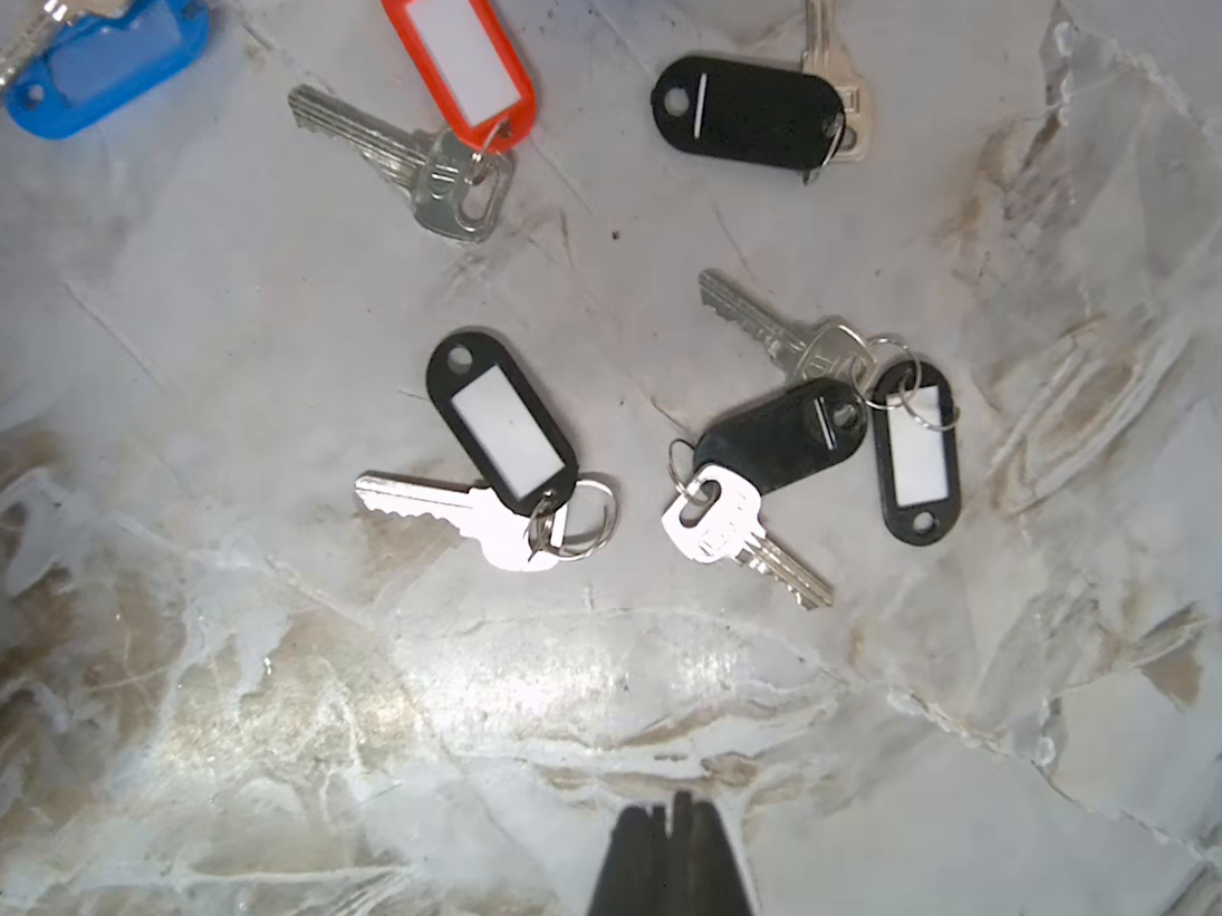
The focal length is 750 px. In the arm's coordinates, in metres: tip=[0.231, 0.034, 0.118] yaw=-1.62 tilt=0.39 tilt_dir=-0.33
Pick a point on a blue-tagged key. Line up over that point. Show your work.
Blue-tagged key: pixel (103, 60)
Going straight down, the gripper lands at: (633, 581)
Error right in the image ≈ -0.118 m
Error up in the image ≈ 0.116 m
Image right, in the arm's axes = (cos(yaw), sin(yaw)) = (cos(-1.62), sin(-1.62)) = (-0.049, -0.999)
Image up, in the arm's axes = (-sin(yaw), cos(yaw)) = (0.999, -0.049)
Move = error right · image right + error up · image up = -0.118 · (-0.049, -0.999) + 0.116 · (0.999, -0.049) = (0.122, 0.112) m
Goal = tip + move = (0.231, 0.034) + (0.122, 0.112) = (0.353, 0.146) m
Length of the move = √(0.122² + 0.112²) = 0.166 m
Lined up already (within 0.02 m)? 0.166 ≥ 0.02, so no
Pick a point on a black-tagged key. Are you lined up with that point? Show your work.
Black-tagged key: pixel (482, 395)
Going straight down, the gripper lands at: (633, 581)
Error right in the image ≈ -0.037 m
Error up in the image ≈ 0.046 m
Image right, in the arm's axes = (cos(yaw), sin(yaw)) = (cos(-1.62), sin(-1.62)) = (-0.049, -0.999)
Image up, in the arm's axes = (-sin(yaw), cos(yaw)) = (0.999, -0.049)
Move = error right · image right + error up · image up = -0.037 · (-0.049, -0.999) + 0.046 · (0.999, -0.049) = (0.048, 0.035) m
Goal = tip + move = (0.231, 0.034) + (0.048, 0.035) = (0.279, 0.069) m
Length of the move = √(0.048² + 0.035²) = 0.059 m
Lined up (within 0.02 m)? 0.059 ≥ 0.02, so no
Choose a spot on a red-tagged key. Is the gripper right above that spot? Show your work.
Red-tagged key: pixel (438, 5)
Going straight down, the gripper lands at: (633, 581)
Error right in the image ≈ -0.046 m
Error up in the image ≈ 0.132 m
Image right, in the arm's axes = (cos(yaw), sin(yaw)) = (cos(-1.62), sin(-1.62)) = (-0.049, -0.999)
Image up, in the arm's axes = (-sin(yaw), cos(yaw)) = (0.999, -0.049)
Move = error right · image right + error up · image up = -0.046 · (-0.049, -0.999) + 0.132 · (0.999, -0.049) = (0.134, 0.039) m
Goal = tip + move = (0.231, 0.034) + (0.134, 0.039) = (0.365, 0.073) m
Length of the move = √(0.134² + 0.039²) = 0.140 m
Lined up (within 0.02 m)? 0.140 ≥ 0.02, so no
